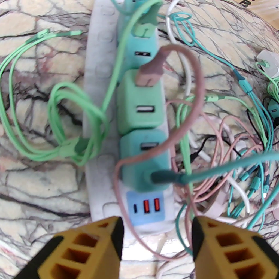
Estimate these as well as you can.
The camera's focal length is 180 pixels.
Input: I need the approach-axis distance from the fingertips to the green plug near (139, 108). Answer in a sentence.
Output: Along the gripper's pointing direction, the green plug near (139, 108) lies ahead of the fingertips by 70 mm.
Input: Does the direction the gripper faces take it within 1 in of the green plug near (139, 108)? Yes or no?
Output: No.
